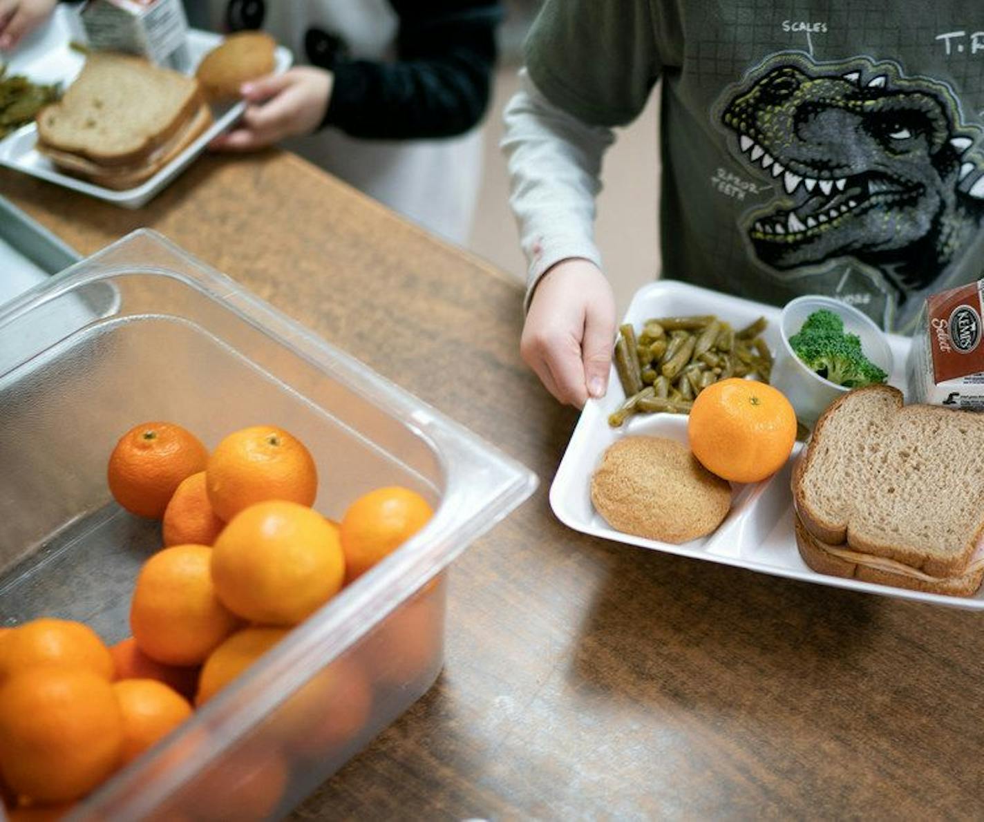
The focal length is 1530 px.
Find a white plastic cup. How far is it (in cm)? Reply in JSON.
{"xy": [803, 376], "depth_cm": 89.6}
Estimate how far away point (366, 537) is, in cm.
72.6
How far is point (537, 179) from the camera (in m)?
1.00
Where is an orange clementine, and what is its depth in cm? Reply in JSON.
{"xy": [276, 562], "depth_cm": 70.4}
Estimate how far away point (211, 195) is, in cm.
109.8
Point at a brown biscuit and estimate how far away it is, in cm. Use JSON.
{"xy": [658, 491], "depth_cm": 85.1}
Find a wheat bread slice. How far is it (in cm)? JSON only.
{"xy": [135, 170], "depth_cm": 110.4}
